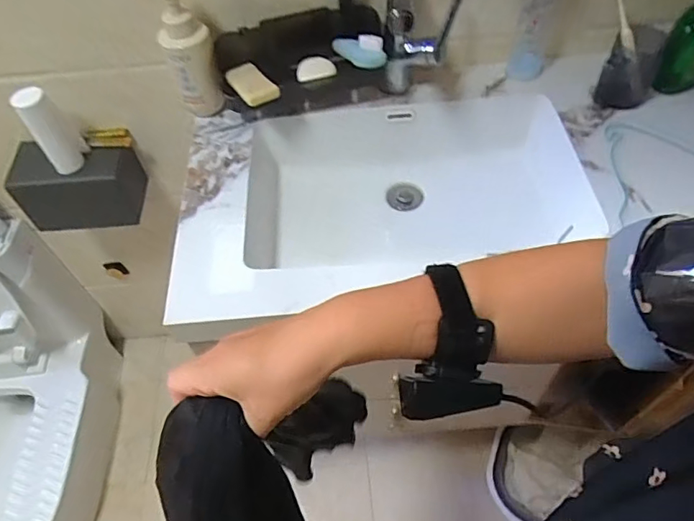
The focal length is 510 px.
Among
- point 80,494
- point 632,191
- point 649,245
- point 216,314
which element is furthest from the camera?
point 80,494

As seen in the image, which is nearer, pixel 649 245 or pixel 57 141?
pixel 649 245

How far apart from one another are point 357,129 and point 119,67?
42.6 centimetres

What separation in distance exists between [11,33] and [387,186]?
0.66 metres

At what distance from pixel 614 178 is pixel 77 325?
1.34m

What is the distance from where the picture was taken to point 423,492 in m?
1.24

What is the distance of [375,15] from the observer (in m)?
0.85

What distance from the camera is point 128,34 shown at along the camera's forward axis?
87.8cm

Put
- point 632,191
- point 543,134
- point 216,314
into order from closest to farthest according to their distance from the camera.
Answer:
point 216,314 < point 632,191 < point 543,134

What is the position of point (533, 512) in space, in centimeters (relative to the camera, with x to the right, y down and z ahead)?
(45.2, 61.2, 116.4)

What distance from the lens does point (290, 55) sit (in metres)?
0.91

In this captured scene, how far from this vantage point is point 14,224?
1164 millimetres

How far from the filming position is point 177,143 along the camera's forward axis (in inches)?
41.34

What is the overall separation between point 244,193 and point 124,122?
1.261 ft

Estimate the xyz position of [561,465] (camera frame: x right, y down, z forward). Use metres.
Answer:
(0.522, 0.501, 1.179)

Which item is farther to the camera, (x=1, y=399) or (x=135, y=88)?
(x=1, y=399)

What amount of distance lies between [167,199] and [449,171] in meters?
0.62

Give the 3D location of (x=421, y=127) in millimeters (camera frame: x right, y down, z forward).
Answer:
(130, -227, 911)

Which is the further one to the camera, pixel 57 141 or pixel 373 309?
pixel 57 141

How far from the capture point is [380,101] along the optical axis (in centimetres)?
89.0

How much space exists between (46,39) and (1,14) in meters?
0.06

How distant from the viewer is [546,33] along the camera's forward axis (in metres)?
0.89

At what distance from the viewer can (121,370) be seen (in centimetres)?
154.5
